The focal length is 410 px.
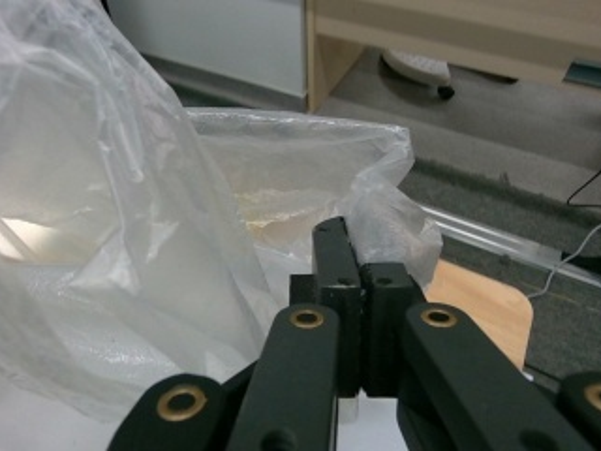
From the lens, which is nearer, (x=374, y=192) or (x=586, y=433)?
(x=586, y=433)

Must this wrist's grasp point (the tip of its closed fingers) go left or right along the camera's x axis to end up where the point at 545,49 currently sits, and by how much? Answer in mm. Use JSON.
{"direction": "right", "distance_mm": 671}

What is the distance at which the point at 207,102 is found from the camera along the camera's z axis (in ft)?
5.532

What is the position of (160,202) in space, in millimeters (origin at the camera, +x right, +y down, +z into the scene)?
(-57, -10, 168)

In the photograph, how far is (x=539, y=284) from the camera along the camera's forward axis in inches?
44.75

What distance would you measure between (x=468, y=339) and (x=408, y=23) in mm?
1375

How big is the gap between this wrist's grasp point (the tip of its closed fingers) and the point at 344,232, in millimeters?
16

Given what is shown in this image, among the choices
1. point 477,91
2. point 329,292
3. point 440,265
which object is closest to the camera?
point 329,292

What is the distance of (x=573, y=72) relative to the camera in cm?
111.9

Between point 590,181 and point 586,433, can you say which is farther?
point 590,181

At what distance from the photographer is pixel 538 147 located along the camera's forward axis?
1486 millimetres

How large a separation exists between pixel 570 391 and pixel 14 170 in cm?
20.3

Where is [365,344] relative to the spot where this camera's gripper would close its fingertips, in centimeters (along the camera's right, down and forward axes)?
(0.3, 1.8, -2.9)

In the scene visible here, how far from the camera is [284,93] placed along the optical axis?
5.348 ft

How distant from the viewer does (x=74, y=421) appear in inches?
13.09

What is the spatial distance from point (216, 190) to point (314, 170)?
0.139 feet

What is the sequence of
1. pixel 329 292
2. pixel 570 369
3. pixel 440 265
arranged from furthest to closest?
pixel 570 369 → pixel 440 265 → pixel 329 292

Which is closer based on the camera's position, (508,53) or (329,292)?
(329,292)

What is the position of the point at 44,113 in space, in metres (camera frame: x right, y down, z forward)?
(-0.109, -0.047, 0.173)

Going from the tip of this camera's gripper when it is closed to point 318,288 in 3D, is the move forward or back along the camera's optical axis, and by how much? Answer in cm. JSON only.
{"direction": "back", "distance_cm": 2.9}

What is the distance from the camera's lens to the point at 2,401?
34.3 centimetres

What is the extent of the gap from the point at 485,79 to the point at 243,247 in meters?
1.926

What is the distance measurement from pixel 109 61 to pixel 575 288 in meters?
1.309

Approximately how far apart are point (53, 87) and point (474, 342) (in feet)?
0.615

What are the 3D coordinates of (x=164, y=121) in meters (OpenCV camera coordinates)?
(-0.056, -0.043, 0.168)

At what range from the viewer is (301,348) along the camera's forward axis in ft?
0.214

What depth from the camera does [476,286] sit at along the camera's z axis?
0.432 metres
